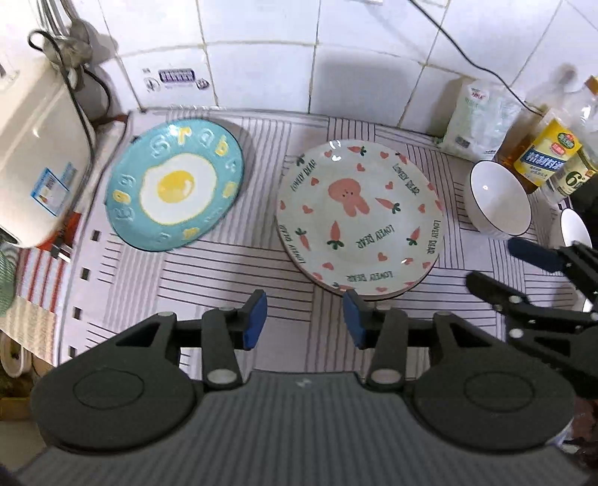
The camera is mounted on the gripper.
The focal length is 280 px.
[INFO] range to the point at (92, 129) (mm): 353
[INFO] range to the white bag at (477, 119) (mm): 321
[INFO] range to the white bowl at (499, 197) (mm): 375
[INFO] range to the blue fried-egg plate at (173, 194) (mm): 367
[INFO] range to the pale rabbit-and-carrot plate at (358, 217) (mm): 368
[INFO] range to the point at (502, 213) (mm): 374
